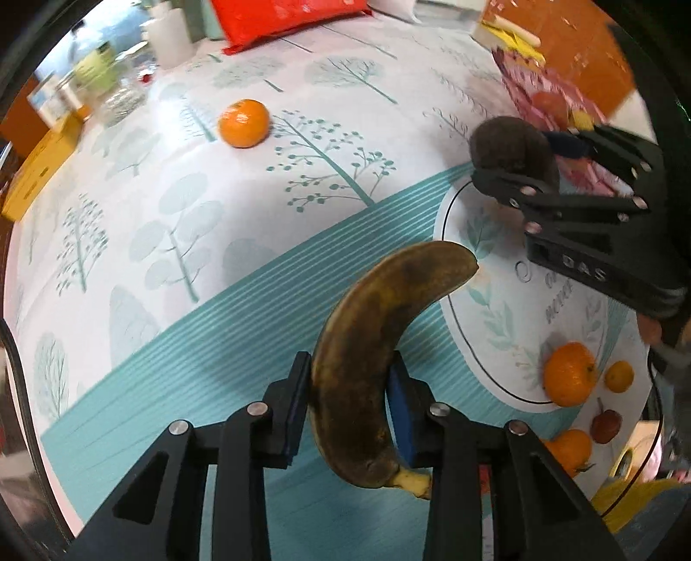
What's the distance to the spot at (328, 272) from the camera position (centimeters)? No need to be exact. Approx. 16 centimeters.
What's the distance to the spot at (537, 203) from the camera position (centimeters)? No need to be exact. Approx. 9 centimeters.
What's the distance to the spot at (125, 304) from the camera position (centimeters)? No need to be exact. Approx. 15 centimeters.
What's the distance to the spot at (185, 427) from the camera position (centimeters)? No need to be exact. Approx. 7 centimeters.
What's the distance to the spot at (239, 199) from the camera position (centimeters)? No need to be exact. Approx. 17 centimeters.
